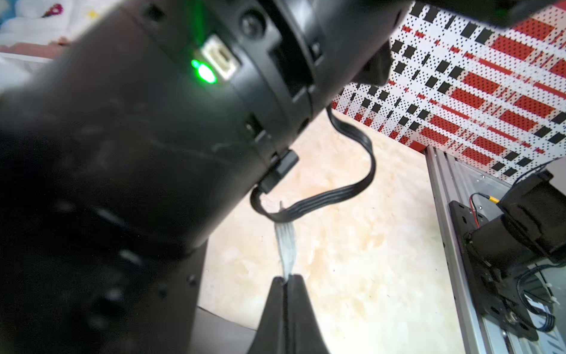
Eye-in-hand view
quick check: the spot at pixel (463, 226) or the spot at pixel (276, 322) closer to cam? Answer in a sentence.

The spot at pixel (276, 322) is closer to the camera.

quick check: the spot at pixel (333, 168) or the spot at pixel (318, 311) closer to cam? Answer in a sentence.

The spot at pixel (318, 311) is closer to the camera.

quick check: the spot at pixel (428, 144) or the spot at pixel (350, 281) closer to cam? Answer in a sentence.

The spot at pixel (350, 281) is closer to the camera.

what depth is the spot at pixel (471, 326) at
Use meters. Answer in a sentence.

It's 0.237 m away.

What is the direct line distance between the spot at pixel (350, 281) and the spot at pixel (276, 322)? Use meters. Tell me briefly.

Best guess: 0.198 m.

